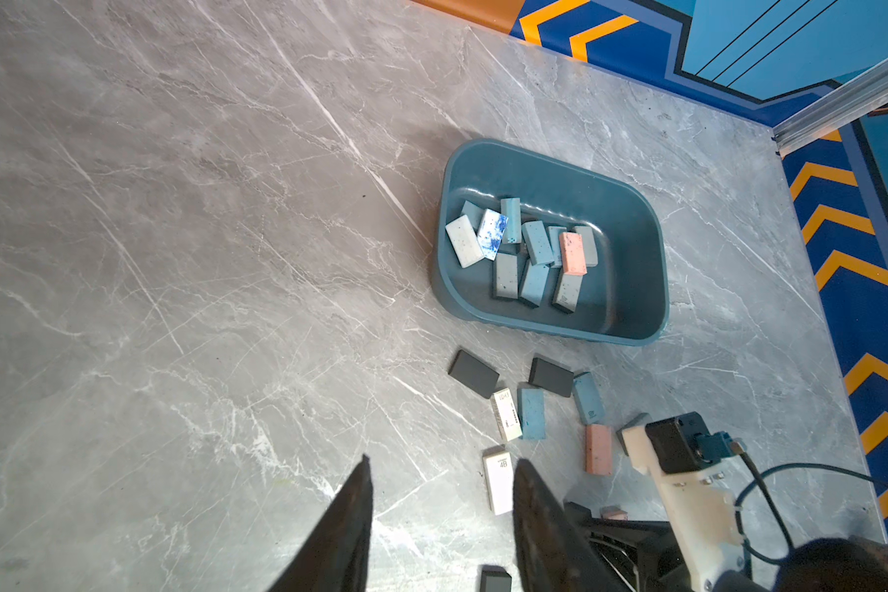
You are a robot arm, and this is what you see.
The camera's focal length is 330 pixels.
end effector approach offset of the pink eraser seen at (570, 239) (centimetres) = 28.9
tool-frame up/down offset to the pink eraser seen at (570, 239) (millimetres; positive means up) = -30
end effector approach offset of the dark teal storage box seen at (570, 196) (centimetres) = 31.3
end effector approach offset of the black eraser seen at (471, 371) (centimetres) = 18.4
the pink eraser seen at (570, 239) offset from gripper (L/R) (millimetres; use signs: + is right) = 137
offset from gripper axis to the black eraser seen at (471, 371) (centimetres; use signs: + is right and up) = (2.4, -11.5)
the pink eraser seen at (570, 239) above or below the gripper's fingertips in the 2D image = above
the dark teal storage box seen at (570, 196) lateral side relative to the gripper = right
